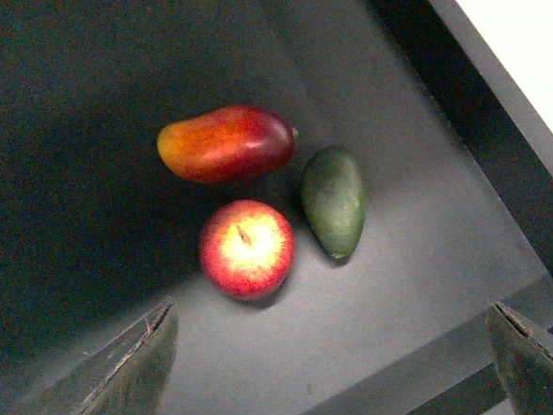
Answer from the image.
**Question:** Robot, how far forward along the tool axis is the red apple located at 245,248 from your fingertips in mm? Roughly is fine. Tell me briefly.
**Answer:** About 154mm along the axis.

**Question:** Forward distance along the gripper's axis, fingertips to the red-orange mango located at 226,141 in mm? Roughly is fine. Tell me briefly.
**Answer:** 239mm in the pointing direction.

**Question:** How far are you from the dark green avocado located at 335,199? Measure from the fingertips. Use mm. Roughly is fine. Answer in a sentence.
**Answer:** The fingertips are 231mm from the dark green avocado located at 335,199.

**Question:** Determine the left-right offset of the red apple located at 245,248 from the fingertips. Use mm. Roughly is fine. Tell me briefly.
**Answer:** Something like 49mm to the left.

**Question:** What lateral offset do the fingertips have to make up to be aligned with the red-orange mango located at 226,141 in mm? Roughly is fine. Tell me briefly.
**Answer:** Estimate: 73mm to the left.

